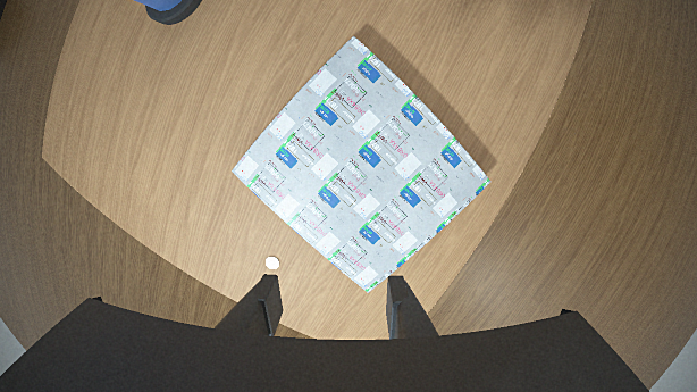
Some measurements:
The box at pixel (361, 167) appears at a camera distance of 0.28m.
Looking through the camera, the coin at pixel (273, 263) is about 0.35m away.
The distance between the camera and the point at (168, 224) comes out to 0.34m.
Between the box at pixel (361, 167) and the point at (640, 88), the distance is 1.50m.
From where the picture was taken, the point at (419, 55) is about 0.28m away.
